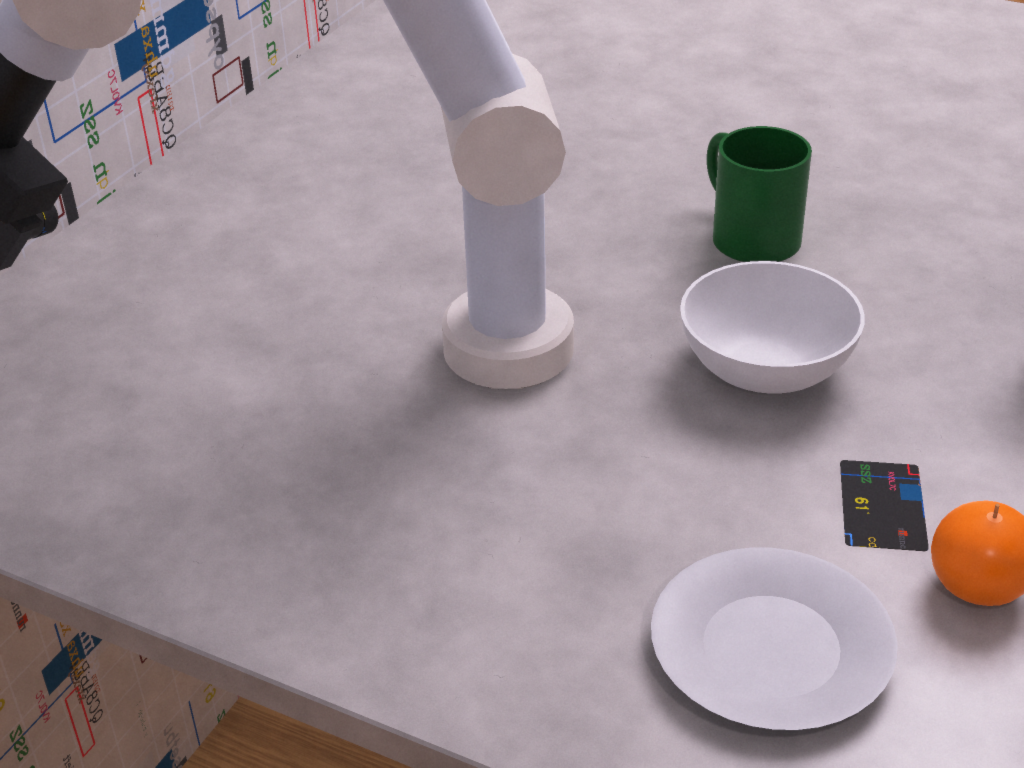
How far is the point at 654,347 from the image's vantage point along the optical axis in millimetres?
1166

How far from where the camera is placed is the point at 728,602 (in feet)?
3.10

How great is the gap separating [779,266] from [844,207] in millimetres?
193

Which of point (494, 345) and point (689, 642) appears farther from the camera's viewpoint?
point (494, 345)

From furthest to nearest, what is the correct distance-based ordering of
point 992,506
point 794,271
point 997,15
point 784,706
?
1. point 997,15
2. point 794,271
3. point 992,506
4. point 784,706

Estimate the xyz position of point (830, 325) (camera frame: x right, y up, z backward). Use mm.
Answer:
(244, 45, -1145)

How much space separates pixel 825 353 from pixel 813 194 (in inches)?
9.97

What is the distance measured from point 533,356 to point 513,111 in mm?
199

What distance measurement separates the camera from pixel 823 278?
3.764ft

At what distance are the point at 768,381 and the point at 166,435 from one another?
0.44 meters

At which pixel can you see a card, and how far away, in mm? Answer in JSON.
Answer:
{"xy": [883, 505], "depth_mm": 1017}

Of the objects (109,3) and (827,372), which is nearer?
(109,3)

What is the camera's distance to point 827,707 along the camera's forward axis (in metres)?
0.87

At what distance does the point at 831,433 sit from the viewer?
1080mm

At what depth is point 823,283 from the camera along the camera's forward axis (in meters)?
1.15

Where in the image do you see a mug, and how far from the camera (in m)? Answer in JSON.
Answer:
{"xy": [759, 197], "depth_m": 1.215}

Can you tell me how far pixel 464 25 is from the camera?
96.6cm

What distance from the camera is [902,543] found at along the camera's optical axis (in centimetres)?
98.8

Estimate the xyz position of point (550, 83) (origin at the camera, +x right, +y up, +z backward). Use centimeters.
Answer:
(3.9, 30.6, -152.3)
